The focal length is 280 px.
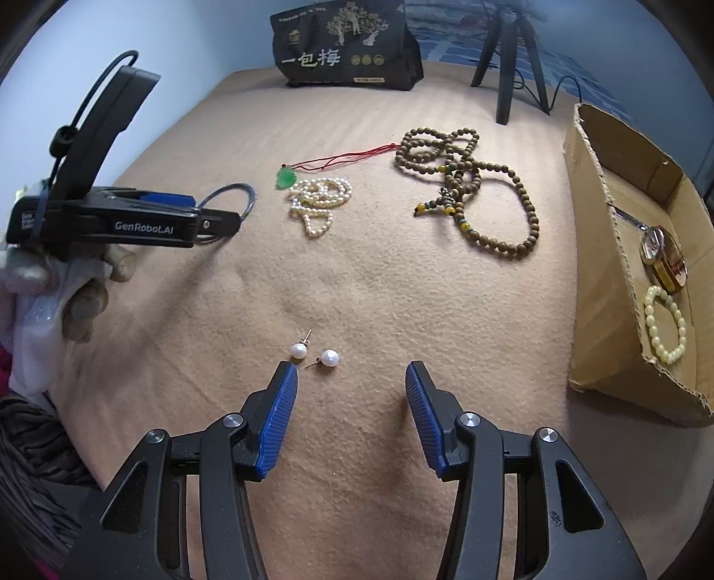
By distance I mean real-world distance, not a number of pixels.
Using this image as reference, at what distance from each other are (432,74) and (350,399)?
18.41 inches

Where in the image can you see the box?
(594, 286)

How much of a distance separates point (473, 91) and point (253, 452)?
0.444m

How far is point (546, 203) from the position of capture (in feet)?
0.541

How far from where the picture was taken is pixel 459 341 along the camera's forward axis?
5.26 inches

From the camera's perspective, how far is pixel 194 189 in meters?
0.246

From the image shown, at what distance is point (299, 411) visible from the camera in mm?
131

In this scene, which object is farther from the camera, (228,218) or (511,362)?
(228,218)

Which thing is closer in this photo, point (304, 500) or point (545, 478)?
point (545, 478)

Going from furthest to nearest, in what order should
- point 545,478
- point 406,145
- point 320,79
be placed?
point 320,79 > point 406,145 > point 545,478

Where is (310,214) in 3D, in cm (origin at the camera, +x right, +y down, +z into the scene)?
(-2.9, -5.9, 19.0)

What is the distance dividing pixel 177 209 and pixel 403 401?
0.157 m

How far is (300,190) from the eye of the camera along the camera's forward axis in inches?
7.83

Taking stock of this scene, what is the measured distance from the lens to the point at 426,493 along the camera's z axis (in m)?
0.102

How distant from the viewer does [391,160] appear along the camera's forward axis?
0.210 m

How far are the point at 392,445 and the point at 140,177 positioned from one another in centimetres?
48.3

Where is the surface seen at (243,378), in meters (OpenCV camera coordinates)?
(-0.062, 0.047, 0.144)

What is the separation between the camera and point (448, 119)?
238 millimetres
